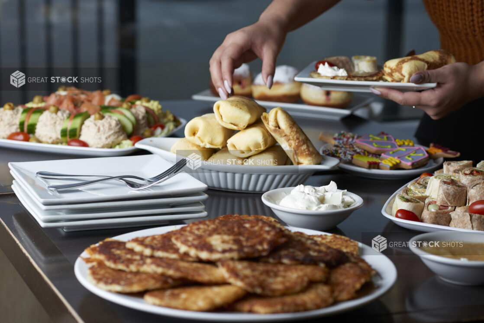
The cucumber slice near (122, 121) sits 52.7 inches from the camera.
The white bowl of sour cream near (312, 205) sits 34.0 inches from the camera.
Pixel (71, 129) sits 50.6 inches from the camera.
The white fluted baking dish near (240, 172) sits 38.8 inches from the camera.
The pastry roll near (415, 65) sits 44.1 inches from the camera.
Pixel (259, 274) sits 26.4 inches from the camera.
